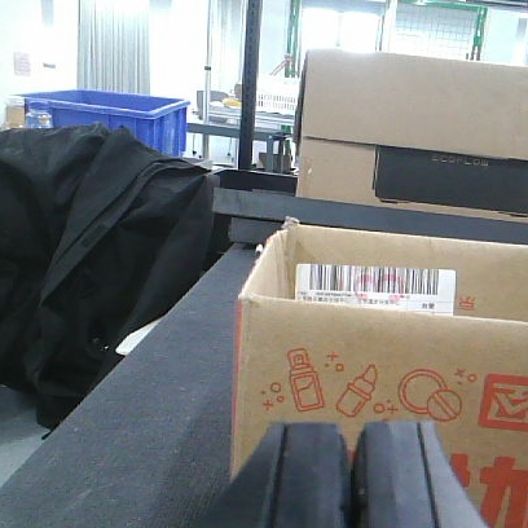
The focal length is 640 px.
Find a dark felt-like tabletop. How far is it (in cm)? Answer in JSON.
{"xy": [136, 441], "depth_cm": 42.1}
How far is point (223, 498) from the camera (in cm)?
8.1
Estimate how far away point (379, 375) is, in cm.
24.4
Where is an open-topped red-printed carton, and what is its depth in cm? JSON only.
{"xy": [497, 429], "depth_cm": 24.7}
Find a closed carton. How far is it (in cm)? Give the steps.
Location: (458, 130)
Edges: (454, 214), (469, 62)
Size in the image = √((469 - 454)² + (214 - 62)²) = 153 px
Actual size ≈ 20.9 cm
Depth = focal length · actual size / size in the image = 640 · 20.9 / 153 = 87.4 cm
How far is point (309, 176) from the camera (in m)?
0.928
